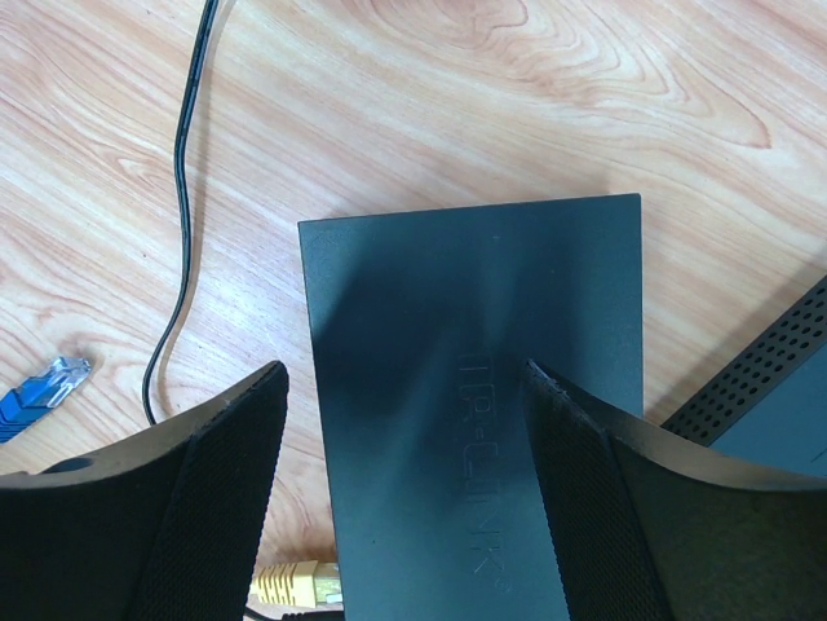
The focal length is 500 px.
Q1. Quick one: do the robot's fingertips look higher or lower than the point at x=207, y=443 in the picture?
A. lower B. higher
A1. B. higher

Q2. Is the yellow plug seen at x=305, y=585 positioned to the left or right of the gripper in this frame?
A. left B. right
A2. A. left

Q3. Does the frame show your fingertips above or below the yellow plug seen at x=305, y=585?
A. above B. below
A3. A. above

